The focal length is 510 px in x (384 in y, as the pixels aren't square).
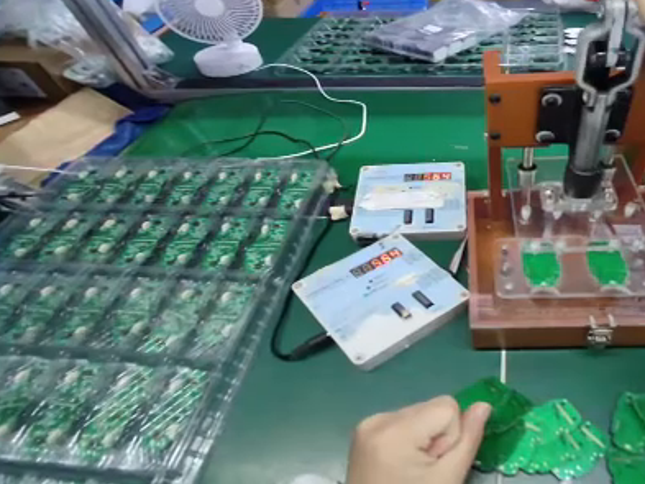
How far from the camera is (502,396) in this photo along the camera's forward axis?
40.9cm

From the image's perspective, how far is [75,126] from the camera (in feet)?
2.999

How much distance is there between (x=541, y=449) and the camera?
374mm

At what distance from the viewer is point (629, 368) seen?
15.50 inches

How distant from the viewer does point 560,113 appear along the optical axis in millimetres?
295

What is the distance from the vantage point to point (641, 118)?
284 millimetres

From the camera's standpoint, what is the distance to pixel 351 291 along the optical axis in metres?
0.483

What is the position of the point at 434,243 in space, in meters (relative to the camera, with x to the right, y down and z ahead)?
(0.112, 0.004, 0.517)

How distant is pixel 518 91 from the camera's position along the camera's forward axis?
0.286 m

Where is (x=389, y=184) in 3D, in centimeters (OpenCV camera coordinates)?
(7.2, -8.1, 56.1)

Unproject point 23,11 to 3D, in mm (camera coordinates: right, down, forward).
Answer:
(-470, -492, 875)

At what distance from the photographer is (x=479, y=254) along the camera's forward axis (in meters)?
0.426
